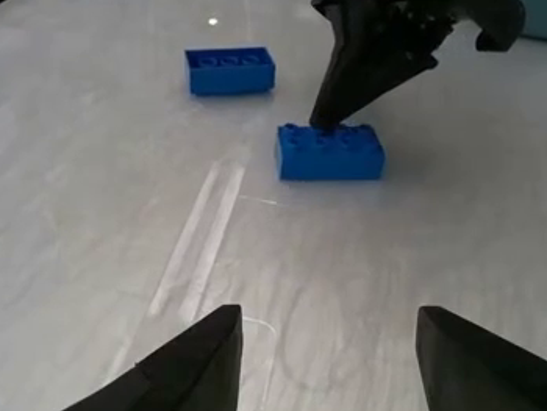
width across the blue brick seen at [335, 155]: 0.028 metres
estimated depth of the blue brick seen at [335, 155]: 0.310 metres
